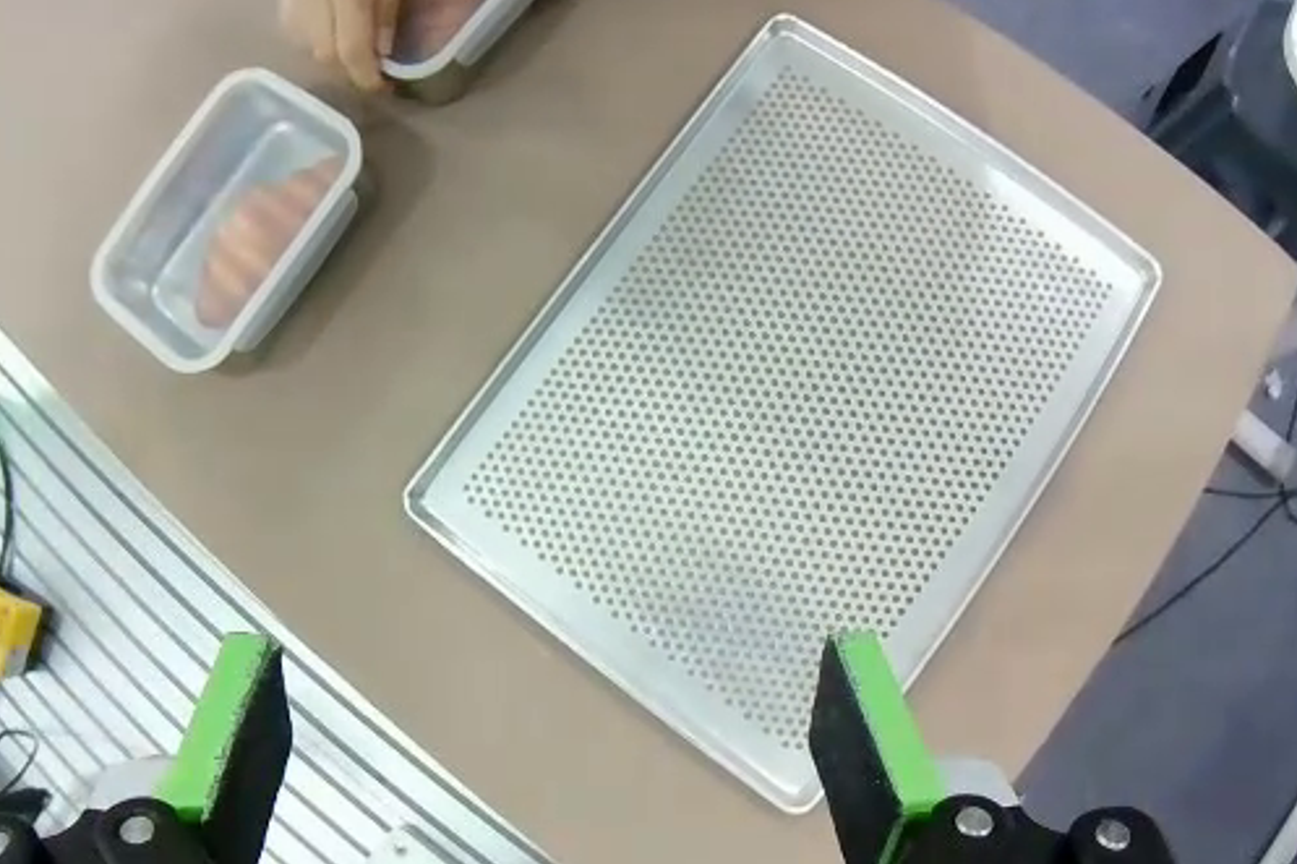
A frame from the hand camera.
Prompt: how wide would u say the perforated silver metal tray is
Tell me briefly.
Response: Side to side, the width of the perforated silver metal tray is about 30.7 centimetres.

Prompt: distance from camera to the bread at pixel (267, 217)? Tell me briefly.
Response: The bread at pixel (267, 217) has a depth from the camera of 58.9 centimetres.

